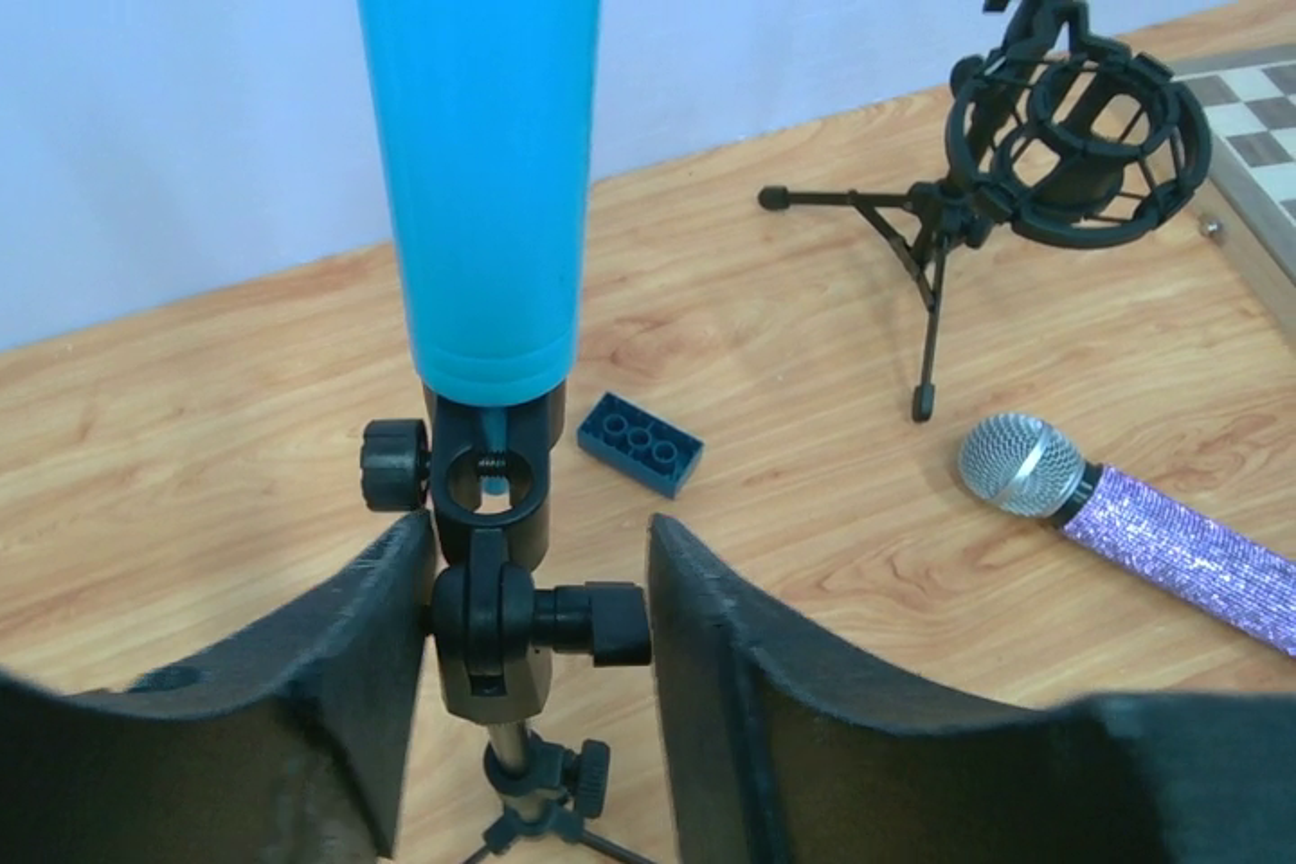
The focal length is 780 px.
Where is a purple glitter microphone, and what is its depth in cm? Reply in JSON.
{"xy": [1028, 472], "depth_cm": 38.3}
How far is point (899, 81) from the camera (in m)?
0.583
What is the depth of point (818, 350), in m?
0.481
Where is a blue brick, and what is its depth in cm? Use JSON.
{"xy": [625, 436], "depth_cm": 43.8}
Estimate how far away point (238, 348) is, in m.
0.508
